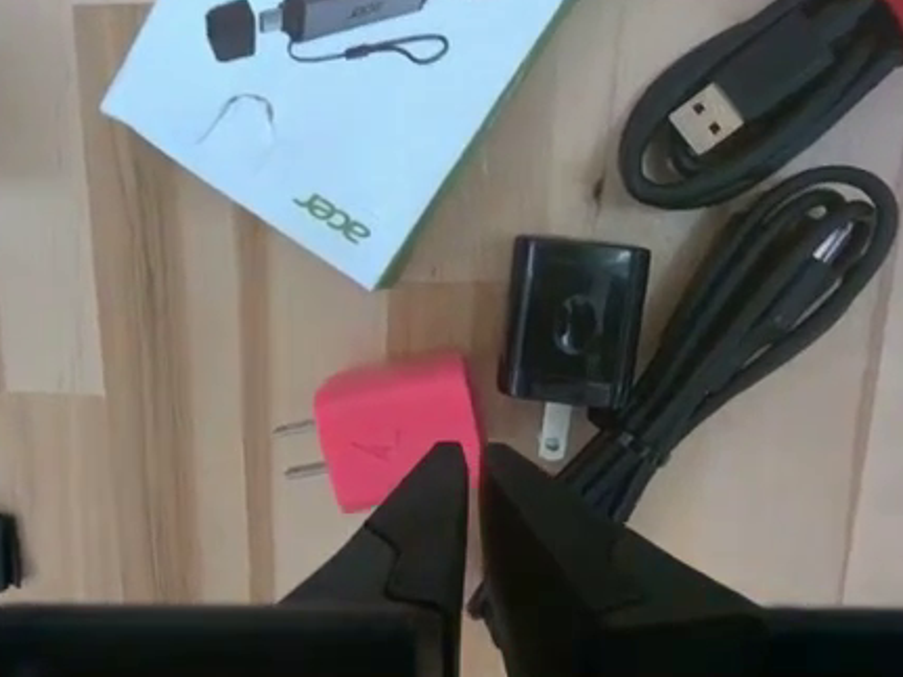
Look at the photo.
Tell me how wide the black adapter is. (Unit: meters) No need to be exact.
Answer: ~0.03 metres
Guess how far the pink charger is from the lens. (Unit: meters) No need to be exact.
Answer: ~0.17 metres
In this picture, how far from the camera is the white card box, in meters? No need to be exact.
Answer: ~0.17 metres
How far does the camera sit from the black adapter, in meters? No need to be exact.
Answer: ~0.16 metres
